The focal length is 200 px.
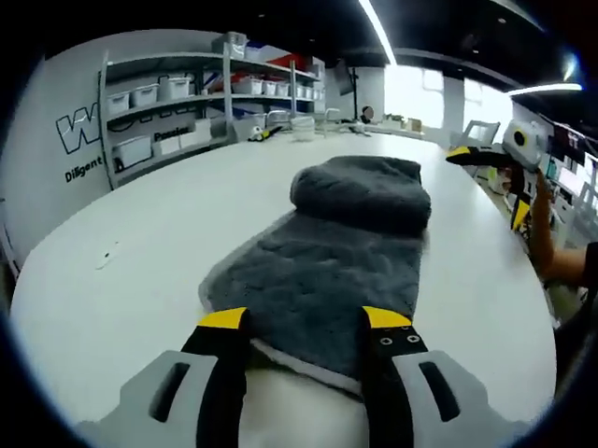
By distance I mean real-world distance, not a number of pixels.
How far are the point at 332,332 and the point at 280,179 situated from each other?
0.350 m

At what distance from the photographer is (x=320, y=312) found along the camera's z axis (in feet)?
0.429

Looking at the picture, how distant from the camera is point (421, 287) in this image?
0.155 m

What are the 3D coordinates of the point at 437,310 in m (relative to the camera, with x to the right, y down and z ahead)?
(0.116, 0.075, 0.130)

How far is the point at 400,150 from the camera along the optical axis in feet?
2.567

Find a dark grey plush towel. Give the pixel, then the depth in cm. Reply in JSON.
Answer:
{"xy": [322, 271], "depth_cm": 16.8}

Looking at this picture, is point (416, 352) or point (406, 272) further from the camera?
point (406, 272)

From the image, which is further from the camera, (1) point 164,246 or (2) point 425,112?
(2) point 425,112

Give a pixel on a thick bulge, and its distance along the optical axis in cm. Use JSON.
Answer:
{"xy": [363, 191], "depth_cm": 21.7}

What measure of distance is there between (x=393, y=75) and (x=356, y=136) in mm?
5370

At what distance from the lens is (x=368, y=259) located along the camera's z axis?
178 mm

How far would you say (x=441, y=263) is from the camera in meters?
0.178

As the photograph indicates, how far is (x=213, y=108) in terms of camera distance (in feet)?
7.850

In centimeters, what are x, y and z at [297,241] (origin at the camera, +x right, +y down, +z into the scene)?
(-0.5, 1.8, 20.6)

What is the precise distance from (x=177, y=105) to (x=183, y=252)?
8.875 ft

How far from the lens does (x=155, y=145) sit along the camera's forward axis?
1531 mm

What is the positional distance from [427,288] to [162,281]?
0.265m

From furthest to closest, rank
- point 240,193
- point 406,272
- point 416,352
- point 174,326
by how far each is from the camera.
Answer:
1. point 240,193
2. point 406,272
3. point 174,326
4. point 416,352

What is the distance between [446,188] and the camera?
0.387 metres

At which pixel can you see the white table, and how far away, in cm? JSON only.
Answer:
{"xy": [140, 243], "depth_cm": 22.1}
